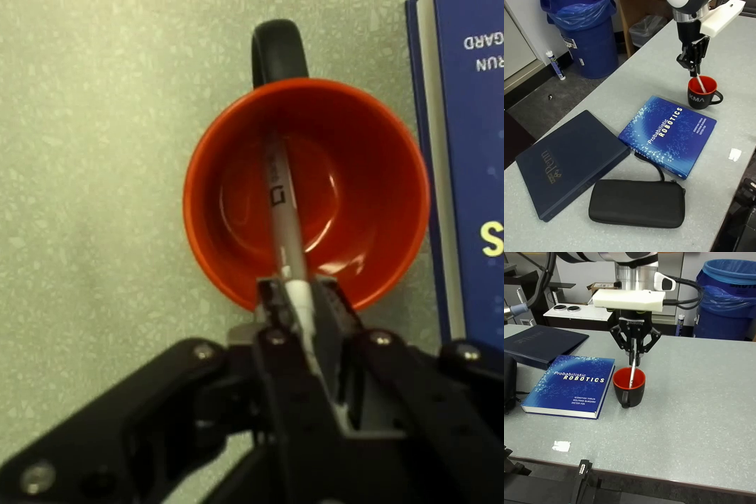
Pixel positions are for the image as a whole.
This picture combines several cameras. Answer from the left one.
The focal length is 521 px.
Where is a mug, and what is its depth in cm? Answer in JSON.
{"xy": [383, 177], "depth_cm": 20.5}
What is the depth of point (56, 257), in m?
0.28
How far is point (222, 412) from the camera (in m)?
0.12
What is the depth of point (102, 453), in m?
0.09
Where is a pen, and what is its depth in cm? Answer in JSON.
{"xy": [287, 226], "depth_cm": 18.9}
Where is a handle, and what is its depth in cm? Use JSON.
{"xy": [279, 53], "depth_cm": 20.0}
